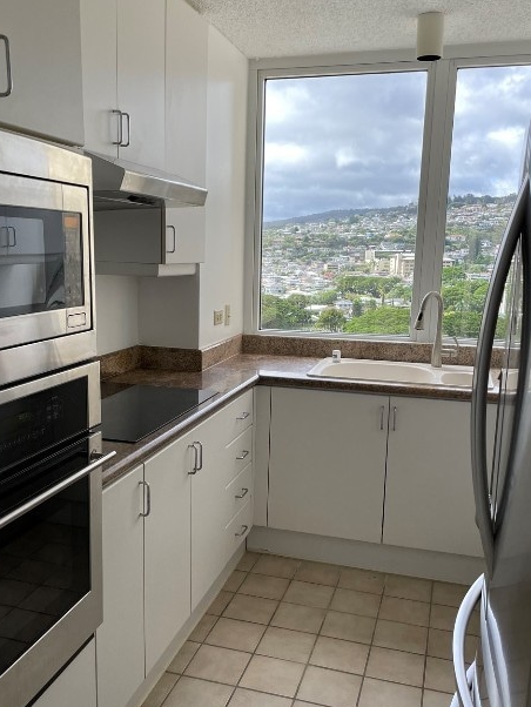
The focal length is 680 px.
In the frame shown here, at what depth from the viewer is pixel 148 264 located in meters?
2.60

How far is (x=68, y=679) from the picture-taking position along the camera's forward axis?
1626 mm

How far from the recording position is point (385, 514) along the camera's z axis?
3079 millimetres

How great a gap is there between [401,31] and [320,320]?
1.44 metres

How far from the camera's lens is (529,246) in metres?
1.01

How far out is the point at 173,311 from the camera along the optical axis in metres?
3.17

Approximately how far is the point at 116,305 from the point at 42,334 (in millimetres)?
1643

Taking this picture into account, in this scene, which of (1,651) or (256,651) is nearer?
(1,651)

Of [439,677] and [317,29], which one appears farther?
[317,29]

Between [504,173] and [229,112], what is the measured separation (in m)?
1.38

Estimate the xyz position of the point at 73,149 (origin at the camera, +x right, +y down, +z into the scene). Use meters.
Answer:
(-0.44, -0.46, 1.54)

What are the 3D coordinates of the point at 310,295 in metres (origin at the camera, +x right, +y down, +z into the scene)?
(0.25, -0.32, 3.72)

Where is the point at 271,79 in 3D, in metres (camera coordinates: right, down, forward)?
(0.03, -1.44, 3.61)

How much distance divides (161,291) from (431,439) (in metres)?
1.40

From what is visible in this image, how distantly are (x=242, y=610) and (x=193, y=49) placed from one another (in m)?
2.29

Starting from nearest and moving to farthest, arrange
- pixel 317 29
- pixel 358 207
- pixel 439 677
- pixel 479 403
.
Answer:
pixel 479 403 → pixel 439 677 → pixel 317 29 → pixel 358 207

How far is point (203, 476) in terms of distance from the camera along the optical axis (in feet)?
8.24

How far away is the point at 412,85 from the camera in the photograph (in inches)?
136

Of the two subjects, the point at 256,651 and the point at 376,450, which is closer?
the point at 256,651

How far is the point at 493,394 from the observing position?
9.35 feet

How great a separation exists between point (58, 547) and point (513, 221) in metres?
1.18

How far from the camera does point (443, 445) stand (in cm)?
295

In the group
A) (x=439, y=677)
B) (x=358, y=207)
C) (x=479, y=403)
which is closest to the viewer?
(x=479, y=403)
